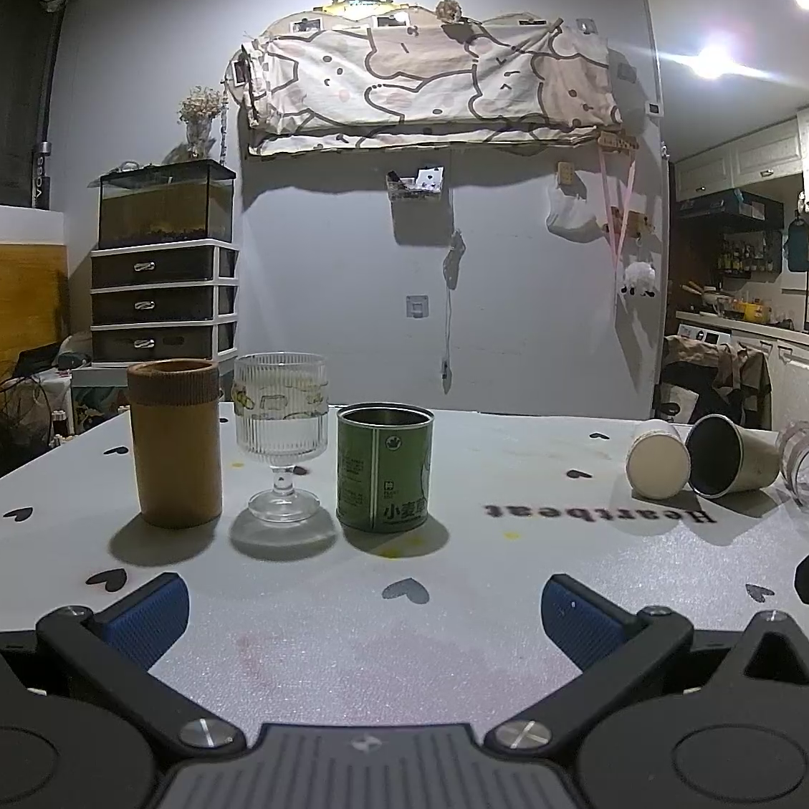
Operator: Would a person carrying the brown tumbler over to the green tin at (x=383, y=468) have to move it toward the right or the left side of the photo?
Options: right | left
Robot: right
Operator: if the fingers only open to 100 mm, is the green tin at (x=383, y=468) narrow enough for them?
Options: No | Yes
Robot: Yes
